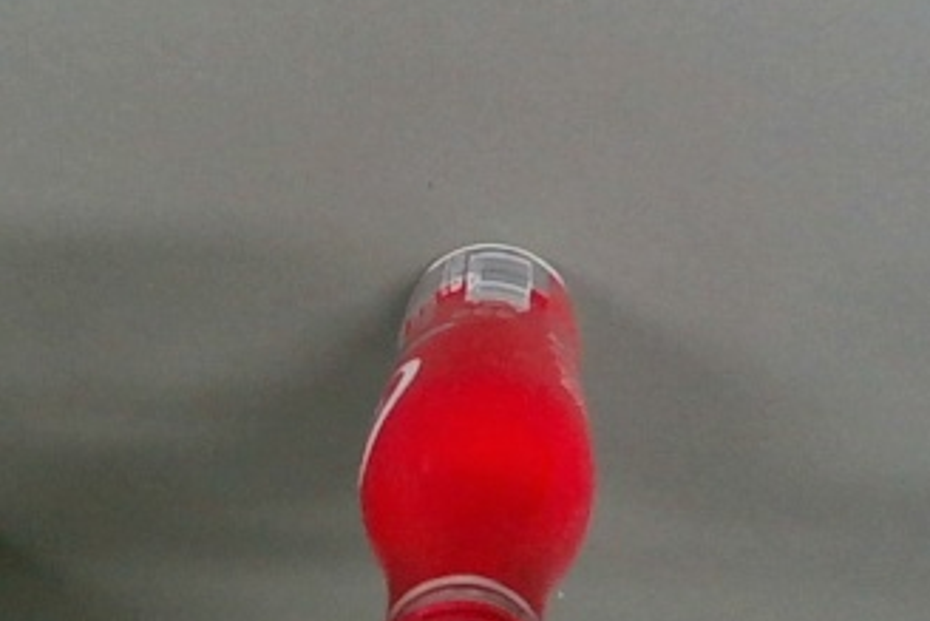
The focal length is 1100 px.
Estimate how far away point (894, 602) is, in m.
0.377
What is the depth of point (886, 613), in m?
0.378
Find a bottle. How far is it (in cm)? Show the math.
Pixel: (474, 483)
Endpoints: (364, 518), (591, 518)
Span in pixels = 591 - 364 = 227 px
Real span ≈ 4.6 cm
Distance = focal length × real span / span in pixels = 1100 × 4.6 / 227 = 22.3 cm
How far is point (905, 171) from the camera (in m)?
0.330
